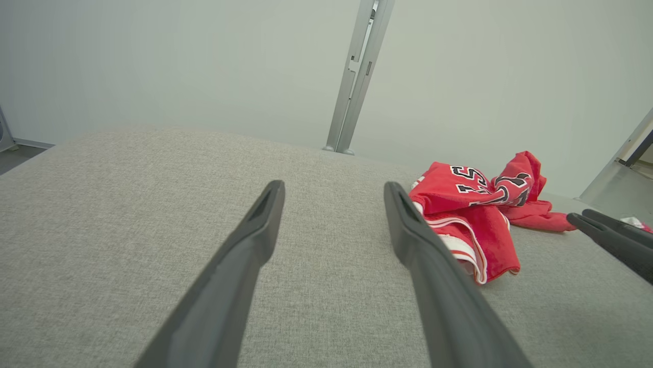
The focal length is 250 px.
depth order the spot at [348, 207] vs the spot at [226, 251] - farther: The spot at [348, 207]
depth order the spot at [339, 90] vs the spot at [307, 13] - farther: The spot at [339, 90]
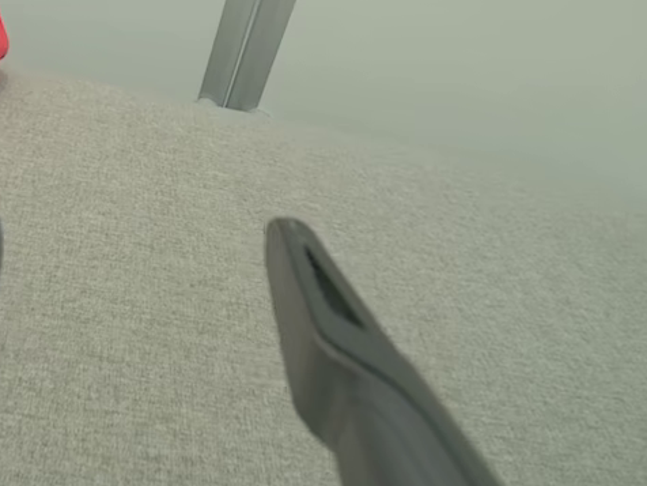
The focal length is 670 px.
depth order the spot at [144, 402] vs the spot at [498, 256] - farther: The spot at [498, 256]
depth order the spot at [241, 53] vs the spot at [367, 198] - farther: The spot at [241, 53]
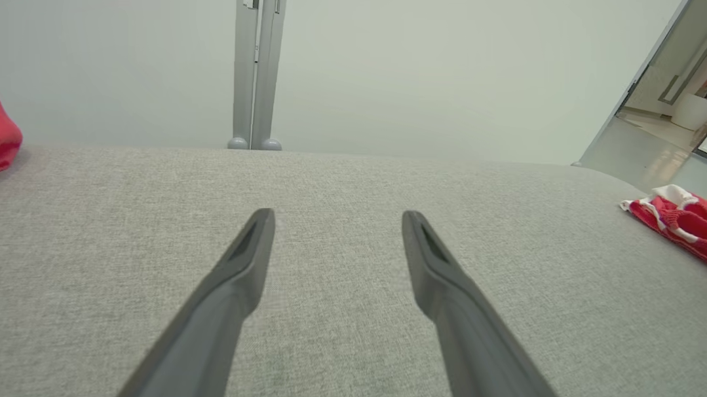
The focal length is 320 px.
depth order the spot at [472, 100] vs the spot at [571, 210] - farther: The spot at [472, 100]
depth order the spot at [436, 378] vs the spot at [495, 116] - farther: The spot at [495, 116]
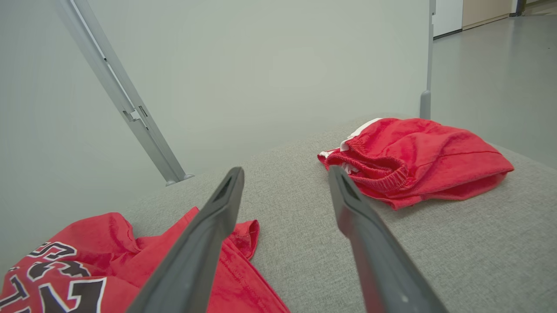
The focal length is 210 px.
depth order the spot at [276, 233] vs the spot at [338, 76] - farther: The spot at [338, 76]
depth order the spot at [117, 22] vs the spot at [389, 133] - farther: The spot at [117, 22]
